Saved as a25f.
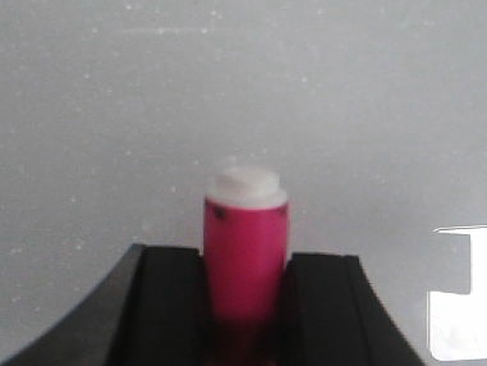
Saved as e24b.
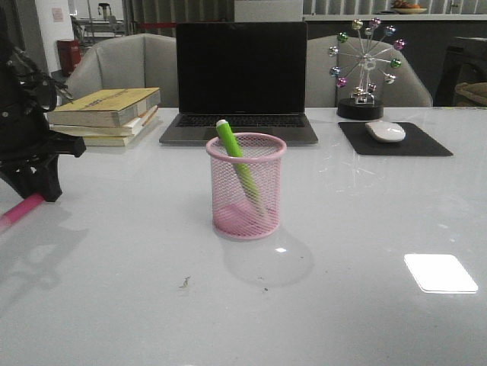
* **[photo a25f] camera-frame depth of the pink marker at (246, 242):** 10.4 centimeters.
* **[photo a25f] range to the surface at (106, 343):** 8.3 centimeters.
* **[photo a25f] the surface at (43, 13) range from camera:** 12.0 centimeters.
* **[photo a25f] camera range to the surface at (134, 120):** 12.4 centimeters.
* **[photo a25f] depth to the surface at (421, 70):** 12.4 centimeters.
